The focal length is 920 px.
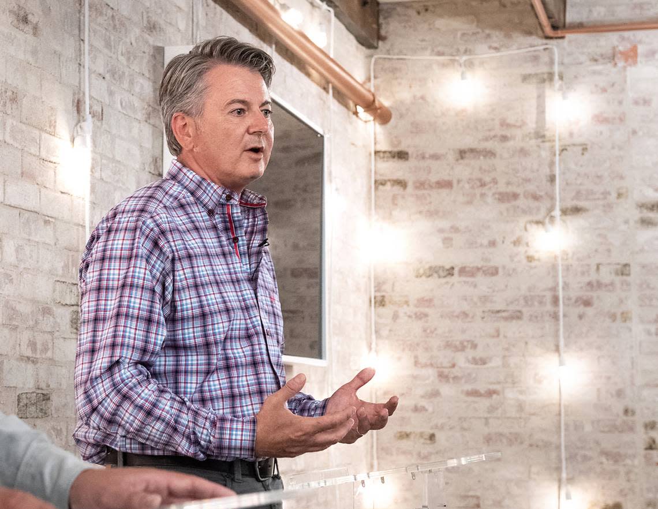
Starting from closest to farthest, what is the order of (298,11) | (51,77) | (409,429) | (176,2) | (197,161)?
(197,161) < (51,77) < (176,2) < (298,11) < (409,429)

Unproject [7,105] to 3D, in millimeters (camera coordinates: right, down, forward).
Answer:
(-817, -377, 2332)

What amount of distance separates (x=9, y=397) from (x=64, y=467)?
1564 mm

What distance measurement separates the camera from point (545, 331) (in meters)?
4.98

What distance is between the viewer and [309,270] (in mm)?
4043

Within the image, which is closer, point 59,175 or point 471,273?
point 59,175

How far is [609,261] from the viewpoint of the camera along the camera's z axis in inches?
195

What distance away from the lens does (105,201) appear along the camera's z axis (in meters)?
2.75

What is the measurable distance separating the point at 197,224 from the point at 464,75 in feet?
12.0

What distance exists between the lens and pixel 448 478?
16.3ft

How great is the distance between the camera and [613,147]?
5.03m

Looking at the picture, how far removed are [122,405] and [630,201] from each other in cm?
394

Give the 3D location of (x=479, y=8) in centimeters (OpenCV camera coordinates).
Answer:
(87, -142, 529)

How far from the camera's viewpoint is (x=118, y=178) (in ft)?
9.30

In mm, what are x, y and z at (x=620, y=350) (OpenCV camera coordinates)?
(1549, 507, 4875)

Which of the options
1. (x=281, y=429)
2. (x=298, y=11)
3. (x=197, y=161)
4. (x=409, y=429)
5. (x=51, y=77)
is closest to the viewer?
(x=281, y=429)

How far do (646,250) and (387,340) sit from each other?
4.87 ft

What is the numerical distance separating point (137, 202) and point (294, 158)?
2.15 metres

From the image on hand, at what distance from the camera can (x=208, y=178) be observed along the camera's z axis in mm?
2006

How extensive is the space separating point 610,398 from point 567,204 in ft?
3.50

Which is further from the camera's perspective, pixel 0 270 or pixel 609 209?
pixel 609 209

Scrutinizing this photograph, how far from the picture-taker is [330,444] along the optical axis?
5.48 feet
